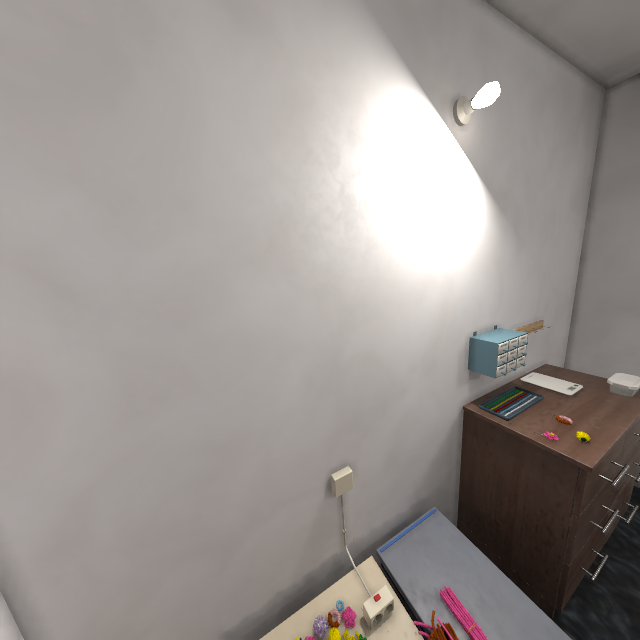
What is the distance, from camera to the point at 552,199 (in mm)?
1291

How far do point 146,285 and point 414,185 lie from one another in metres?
0.89

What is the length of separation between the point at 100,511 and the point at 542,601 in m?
1.74

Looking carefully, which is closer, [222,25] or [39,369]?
[39,369]

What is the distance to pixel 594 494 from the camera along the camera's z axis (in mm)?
915

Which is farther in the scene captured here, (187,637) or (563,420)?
(563,420)

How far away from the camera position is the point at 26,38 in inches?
15.81

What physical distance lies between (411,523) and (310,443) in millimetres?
708

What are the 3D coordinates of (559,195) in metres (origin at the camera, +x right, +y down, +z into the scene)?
(1.360, -0.707, 1.319)

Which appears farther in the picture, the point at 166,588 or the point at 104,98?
the point at 166,588

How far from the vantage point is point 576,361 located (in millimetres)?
1671

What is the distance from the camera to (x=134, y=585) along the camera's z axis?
613 millimetres

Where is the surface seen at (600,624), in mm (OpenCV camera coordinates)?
(1171, 1271, 970)

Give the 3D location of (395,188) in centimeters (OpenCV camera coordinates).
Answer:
(26.0, -45.3, 80.0)

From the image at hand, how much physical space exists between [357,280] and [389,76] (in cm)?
63.6

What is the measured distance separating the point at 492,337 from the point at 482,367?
150 millimetres

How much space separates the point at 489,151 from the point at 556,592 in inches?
73.36

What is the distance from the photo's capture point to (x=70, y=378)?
49.4cm

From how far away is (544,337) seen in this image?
1.51 metres

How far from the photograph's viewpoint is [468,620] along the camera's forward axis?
0.74m

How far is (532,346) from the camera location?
145.2 centimetres

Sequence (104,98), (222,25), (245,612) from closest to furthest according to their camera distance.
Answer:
1. (104,98)
2. (222,25)
3. (245,612)

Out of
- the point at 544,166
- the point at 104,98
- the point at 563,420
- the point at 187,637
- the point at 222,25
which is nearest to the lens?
the point at 104,98
